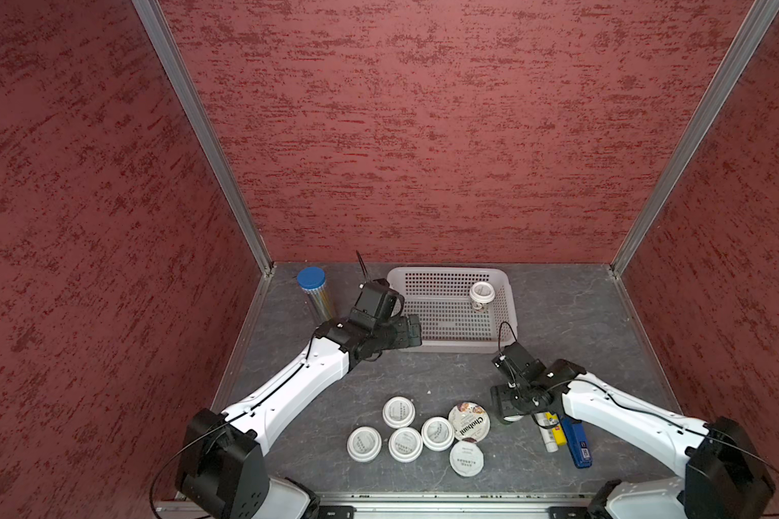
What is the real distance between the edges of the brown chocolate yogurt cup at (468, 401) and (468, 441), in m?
0.089
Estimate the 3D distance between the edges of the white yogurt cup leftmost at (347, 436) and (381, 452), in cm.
8.1
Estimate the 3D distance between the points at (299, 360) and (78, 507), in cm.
46.3
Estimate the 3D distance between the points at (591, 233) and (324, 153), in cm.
83.6
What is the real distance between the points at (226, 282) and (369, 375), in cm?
48.4
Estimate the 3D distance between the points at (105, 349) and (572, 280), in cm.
118.3
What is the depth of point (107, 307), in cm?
64.6
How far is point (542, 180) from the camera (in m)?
1.026
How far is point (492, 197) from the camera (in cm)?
106.7
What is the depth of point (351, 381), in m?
0.967
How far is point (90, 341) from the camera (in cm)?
61.5
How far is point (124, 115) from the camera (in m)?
0.685
